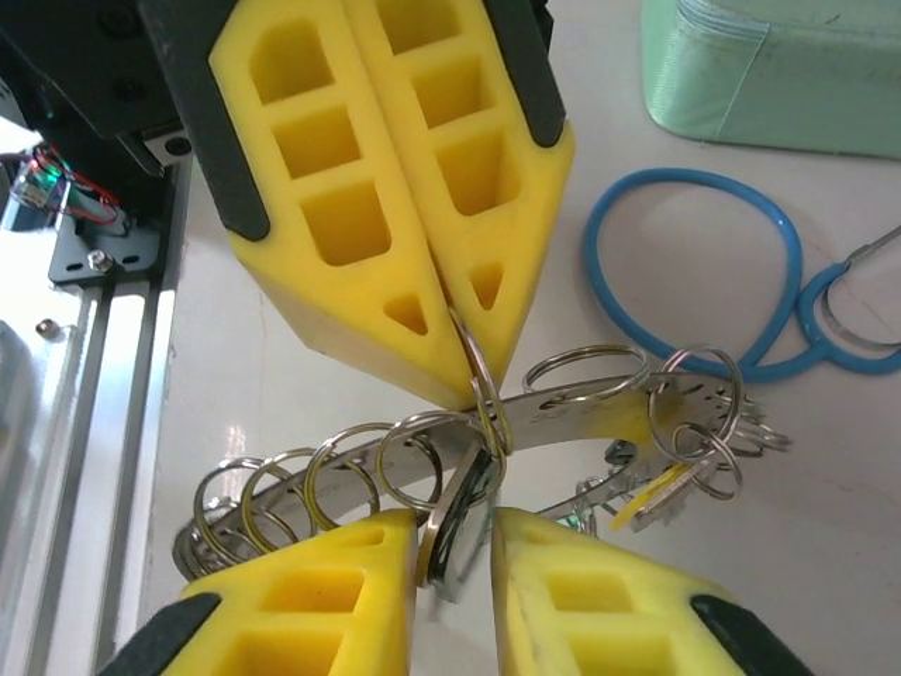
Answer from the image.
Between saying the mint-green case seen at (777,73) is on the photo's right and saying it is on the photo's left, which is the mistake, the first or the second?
The second

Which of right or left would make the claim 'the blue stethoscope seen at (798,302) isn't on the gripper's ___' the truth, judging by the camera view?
Left

